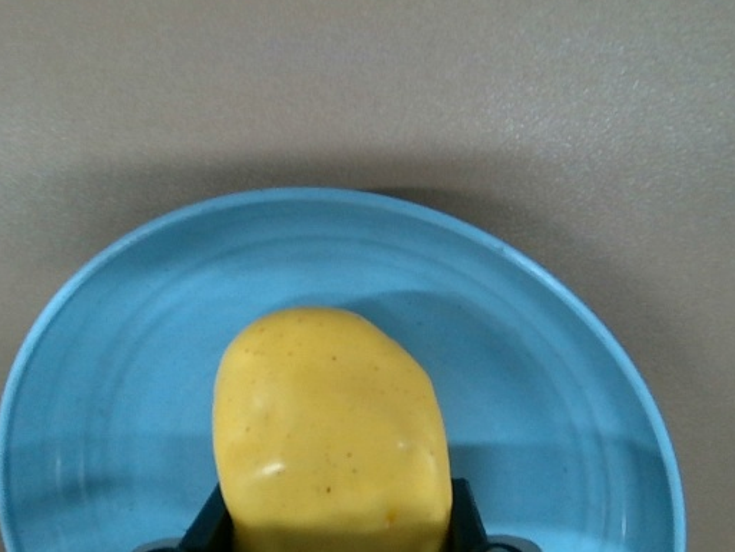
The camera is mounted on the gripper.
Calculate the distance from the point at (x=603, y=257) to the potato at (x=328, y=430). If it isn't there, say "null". 8.9 cm or so.
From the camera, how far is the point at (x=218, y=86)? About 15.9 cm.
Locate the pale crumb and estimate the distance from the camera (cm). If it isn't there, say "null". null
